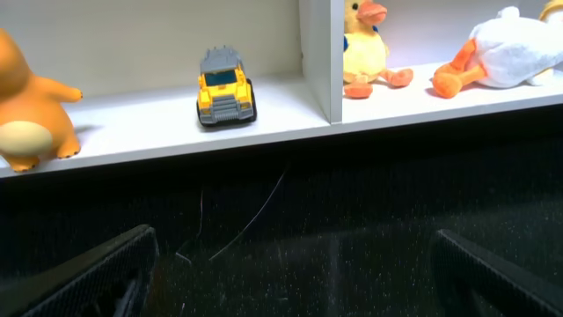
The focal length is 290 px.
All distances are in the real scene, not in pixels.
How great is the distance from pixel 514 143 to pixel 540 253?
0.211m

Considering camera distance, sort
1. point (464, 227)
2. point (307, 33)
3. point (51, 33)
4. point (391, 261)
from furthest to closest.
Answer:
point (51, 33) > point (307, 33) > point (464, 227) > point (391, 261)

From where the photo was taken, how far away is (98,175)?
434 mm

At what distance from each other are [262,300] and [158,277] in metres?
0.106

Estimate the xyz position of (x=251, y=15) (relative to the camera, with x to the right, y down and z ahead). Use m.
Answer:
(-0.035, -0.211, 0.416)

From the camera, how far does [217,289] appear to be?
0.846ft

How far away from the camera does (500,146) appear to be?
1.335ft

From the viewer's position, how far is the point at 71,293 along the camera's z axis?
64 millimetres

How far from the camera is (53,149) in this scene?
0.298 m

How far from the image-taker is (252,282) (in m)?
0.261

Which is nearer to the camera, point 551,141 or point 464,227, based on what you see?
point 464,227

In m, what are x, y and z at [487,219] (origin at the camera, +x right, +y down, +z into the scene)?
(0.224, 0.064, 0.298)

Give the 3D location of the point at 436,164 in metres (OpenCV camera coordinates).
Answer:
(0.220, 0.007, 0.387)

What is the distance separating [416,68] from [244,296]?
392mm

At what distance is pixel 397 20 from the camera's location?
1.293 ft

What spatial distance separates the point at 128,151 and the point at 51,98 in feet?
0.294

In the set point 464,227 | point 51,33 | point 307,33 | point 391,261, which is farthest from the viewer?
point 51,33

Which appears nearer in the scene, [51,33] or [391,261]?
[391,261]

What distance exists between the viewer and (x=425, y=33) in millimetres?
409

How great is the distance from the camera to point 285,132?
0.994ft

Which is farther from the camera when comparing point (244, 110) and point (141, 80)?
point (141, 80)

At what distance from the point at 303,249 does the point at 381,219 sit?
0.094 m

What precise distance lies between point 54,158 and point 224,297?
0.754ft
